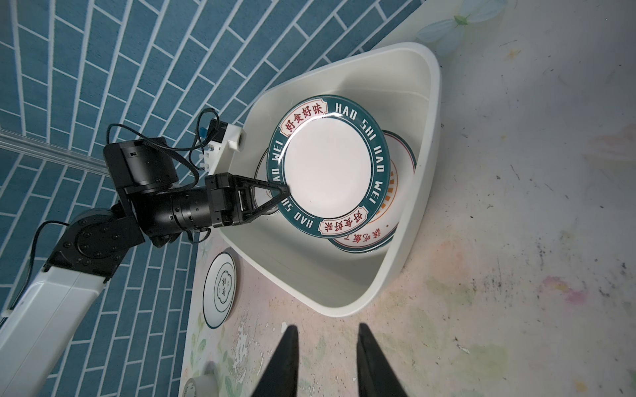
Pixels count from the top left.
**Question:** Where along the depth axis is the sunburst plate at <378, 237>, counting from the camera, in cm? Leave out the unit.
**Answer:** 30.9

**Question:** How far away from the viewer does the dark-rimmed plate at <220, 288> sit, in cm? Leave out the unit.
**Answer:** 60.8

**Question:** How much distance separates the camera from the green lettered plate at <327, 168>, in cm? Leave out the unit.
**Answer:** 31.4

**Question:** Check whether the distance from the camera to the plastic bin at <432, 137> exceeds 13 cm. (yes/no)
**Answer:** yes

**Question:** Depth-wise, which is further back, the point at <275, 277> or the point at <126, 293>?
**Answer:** point at <126, 293>

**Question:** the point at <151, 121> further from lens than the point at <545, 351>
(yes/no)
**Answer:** yes

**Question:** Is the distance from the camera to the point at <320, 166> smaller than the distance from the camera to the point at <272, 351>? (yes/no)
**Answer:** yes

